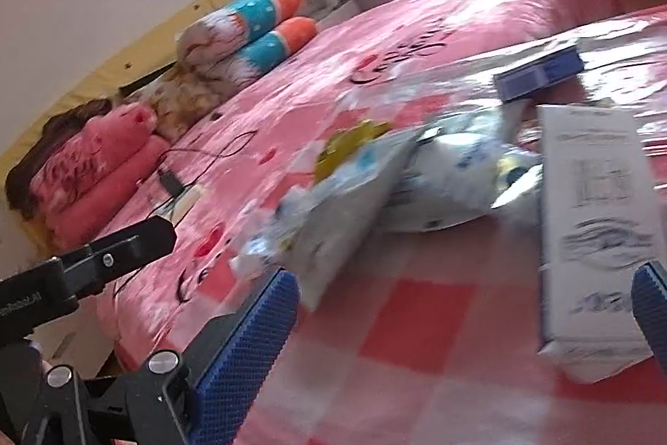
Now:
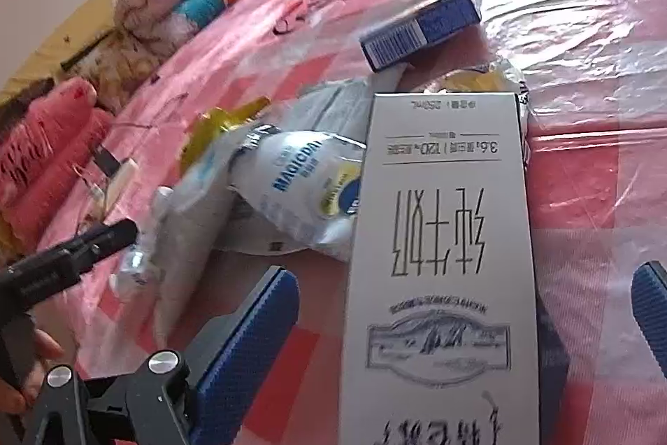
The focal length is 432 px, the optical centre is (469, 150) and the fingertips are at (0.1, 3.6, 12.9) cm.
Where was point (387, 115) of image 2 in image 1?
[555, 117]
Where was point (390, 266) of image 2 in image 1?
[573, 202]
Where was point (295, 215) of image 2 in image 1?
[476, 187]
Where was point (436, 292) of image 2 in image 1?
[606, 215]
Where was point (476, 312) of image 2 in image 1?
[632, 226]
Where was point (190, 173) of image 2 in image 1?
[343, 168]
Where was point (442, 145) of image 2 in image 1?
[595, 136]
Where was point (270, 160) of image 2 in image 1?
[450, 149]
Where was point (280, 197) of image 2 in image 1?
[465, 173]
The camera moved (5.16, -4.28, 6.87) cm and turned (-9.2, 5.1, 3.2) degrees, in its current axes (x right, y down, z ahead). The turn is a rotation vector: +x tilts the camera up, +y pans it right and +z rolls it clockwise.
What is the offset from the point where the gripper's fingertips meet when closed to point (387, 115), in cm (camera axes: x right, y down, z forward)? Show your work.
Match in image 1: (555, 117)
Lens distortion: small
Corrected for the turn = (555, 117) rotated by (9.2, -5.1, -3.2) degrees = (513, 43)
Disparity in x = 513 − 387 = 126 px
Pixels from centre = 513 − 469 = 44 px
Depth = (focal length × move right − pixels from centre × move ahead) / disparity = (432 × 5.16 − 44 × 6.87) / 126 = (2229.12 − 302.28) / 126 = 1926.84 / 126 = 15.3 cm
Right of the camera = (x − centre x) × depth / focal length = (387 − 469) × 15.3 / 432 = -2.9 cm
Down from the camera = (y − centre y) × depth / focal length = (115 − 150) × 15.3 / 432 = -1.2 cm
From the fingertips = (right, down, depth) − fingertips = (-2.9, -1.2, 15.3) − (0.1, 3.6, 12.9) = (-3.0, -4.8, 2.4) cm
Between the fingers? no
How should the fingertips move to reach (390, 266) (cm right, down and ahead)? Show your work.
Match in image 1: (573, 202)
Lens distortion: small
Corrected for the turn = (573, 202) rotated by (9.2, -5.1, -3.2) degrees = (533, 127)
Disparity in x = 533 − 390 = 143 px
Pixels from centre = 533 − 469 = 64 px
Depth = (focal length × move right − pixels from centre × move ahead) / disparity = (432 × 5.16 − 64 × 6.87) / 143 = (2229.12 − 439.68) / 143 = 1789.44 / 143 = 12.5 cm
Right of the camera ≈ -2.4 cm
Down from the camera ≈ 3.5 cm
From the fingertips = (right, down, depth) − fingertips = (-2.4, 3.5, 12.5) − (0.1, 3.6, 12.9) = (-2.5, -0.1, -0.4) cm
Between the fingers? maybe
